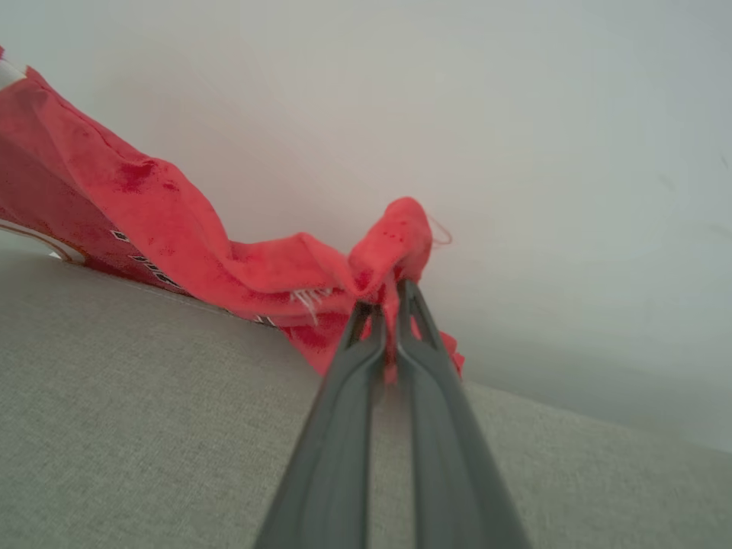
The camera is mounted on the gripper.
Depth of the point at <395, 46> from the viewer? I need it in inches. approximately 10.4 in
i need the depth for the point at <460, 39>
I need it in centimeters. approximately 24.8 cm
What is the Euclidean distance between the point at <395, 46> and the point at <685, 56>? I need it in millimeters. approximately 188 mm
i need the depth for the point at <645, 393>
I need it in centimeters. approximately 39.7 cm
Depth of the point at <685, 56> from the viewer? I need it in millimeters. approximately 213 mm
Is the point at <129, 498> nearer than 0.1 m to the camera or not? no
